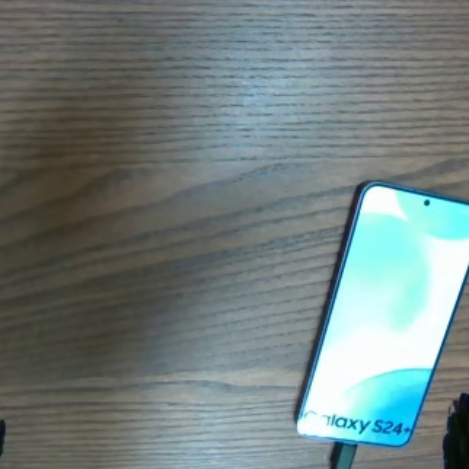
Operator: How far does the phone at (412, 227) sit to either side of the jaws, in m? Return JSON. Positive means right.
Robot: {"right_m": 0.102}
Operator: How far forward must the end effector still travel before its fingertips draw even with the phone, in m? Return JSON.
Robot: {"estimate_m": 0.171}
